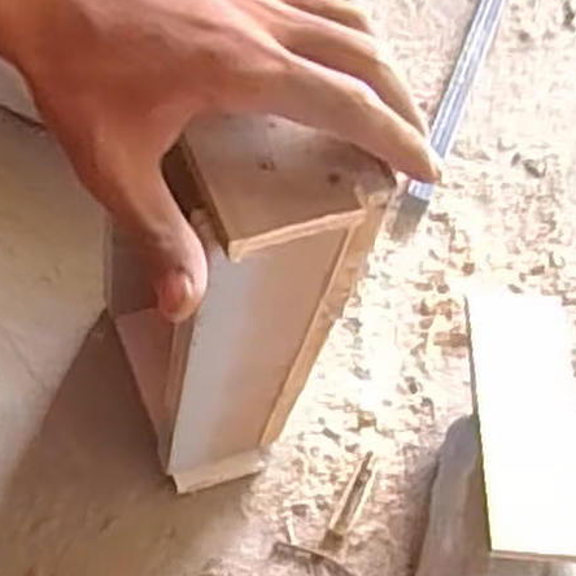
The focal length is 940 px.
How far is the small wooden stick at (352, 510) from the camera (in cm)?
59.6
